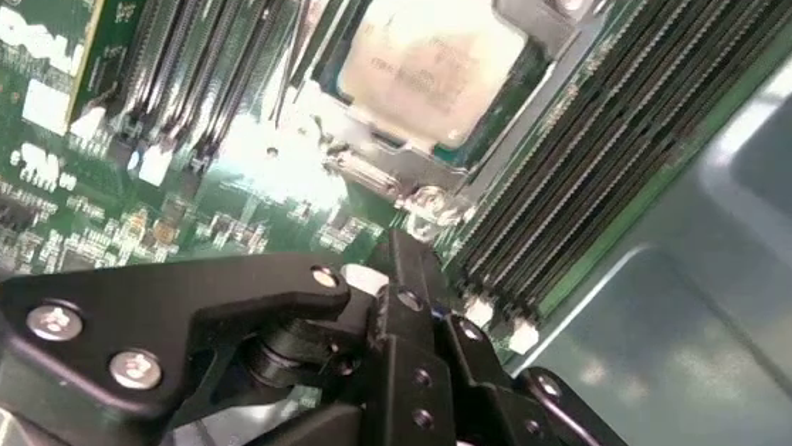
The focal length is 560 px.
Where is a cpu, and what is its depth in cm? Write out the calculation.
Location: (433, 53)
Opposite edges: (362, 20), (498, 91)
Apparent size = √((498 − 362)² + (91 − 20)²) = 153 px
Real size ≈ 4.3 cm
Distance from the camera = focal length × real size ÷ apparent size = 560 × 4.3 ÷ 153 = 15.7 cm
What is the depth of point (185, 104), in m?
0.169
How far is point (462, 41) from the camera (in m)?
0.155
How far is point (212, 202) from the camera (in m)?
0.190
